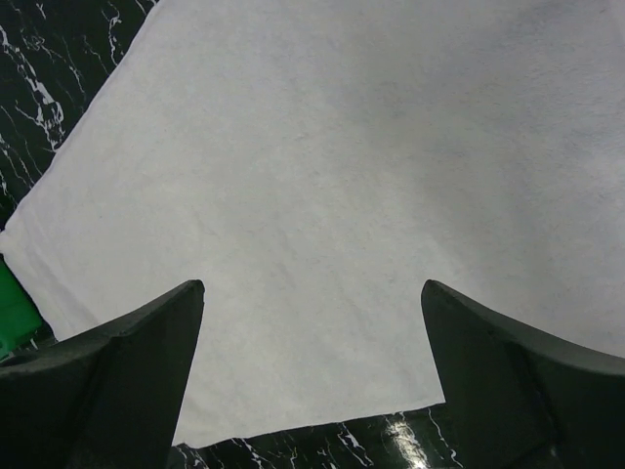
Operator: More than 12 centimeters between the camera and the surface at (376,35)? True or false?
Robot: true
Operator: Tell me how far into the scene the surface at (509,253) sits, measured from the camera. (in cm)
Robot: approx. 25.4 centimeters
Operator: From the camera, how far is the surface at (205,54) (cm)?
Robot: approx. 30.8 centimeters
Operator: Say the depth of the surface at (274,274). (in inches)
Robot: approx. 13.9 inches
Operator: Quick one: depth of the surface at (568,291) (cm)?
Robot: approx. 24.6 centimeters
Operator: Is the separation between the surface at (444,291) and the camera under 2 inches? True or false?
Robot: false
